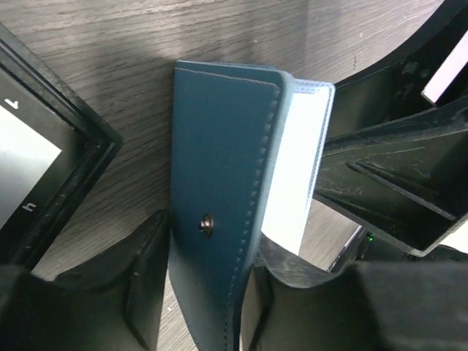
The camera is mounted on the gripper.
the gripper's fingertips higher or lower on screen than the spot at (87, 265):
higher
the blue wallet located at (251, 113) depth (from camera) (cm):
8.4
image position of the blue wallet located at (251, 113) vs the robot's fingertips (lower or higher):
higher
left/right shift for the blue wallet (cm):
right by 1.5
